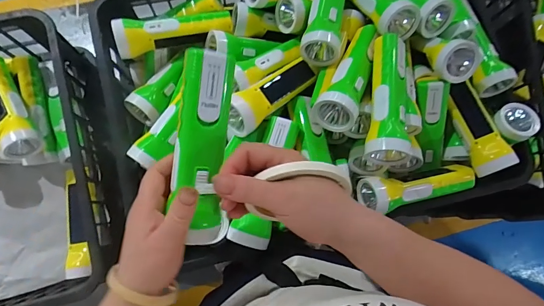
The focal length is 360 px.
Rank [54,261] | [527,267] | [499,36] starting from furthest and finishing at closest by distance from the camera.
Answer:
1. [527,267]
2. [499,36]
3. [54,261]

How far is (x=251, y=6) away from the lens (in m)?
0.533

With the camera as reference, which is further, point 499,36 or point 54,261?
point 499,36

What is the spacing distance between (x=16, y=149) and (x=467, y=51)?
655 millimetres

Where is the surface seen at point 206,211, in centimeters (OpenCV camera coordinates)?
(-5.9, 5.3, 32.4)

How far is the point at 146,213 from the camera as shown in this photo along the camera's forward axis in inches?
12.07

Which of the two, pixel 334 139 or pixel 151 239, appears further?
pixel 334 139

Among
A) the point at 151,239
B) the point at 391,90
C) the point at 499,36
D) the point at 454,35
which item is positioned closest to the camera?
the point at 151,239

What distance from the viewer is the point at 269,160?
294 mm

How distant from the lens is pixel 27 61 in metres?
0.570

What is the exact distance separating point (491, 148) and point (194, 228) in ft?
1.401

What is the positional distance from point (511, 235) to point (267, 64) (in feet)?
5.642

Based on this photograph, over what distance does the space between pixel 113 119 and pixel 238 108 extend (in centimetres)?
19.7

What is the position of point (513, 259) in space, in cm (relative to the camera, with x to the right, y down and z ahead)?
(109.0, 47.9, 160.4)

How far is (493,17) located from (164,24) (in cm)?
58.1

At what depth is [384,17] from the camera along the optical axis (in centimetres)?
47.3

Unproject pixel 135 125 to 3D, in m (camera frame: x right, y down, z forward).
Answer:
(-0.210, -0.042, 0.545)

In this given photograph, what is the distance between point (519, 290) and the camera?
0.304 meters

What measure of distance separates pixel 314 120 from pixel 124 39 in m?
0.288

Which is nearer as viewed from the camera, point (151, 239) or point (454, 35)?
point (151, 239)

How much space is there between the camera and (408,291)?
0.981 feet

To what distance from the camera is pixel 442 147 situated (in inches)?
21.53

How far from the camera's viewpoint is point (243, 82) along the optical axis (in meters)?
0.473
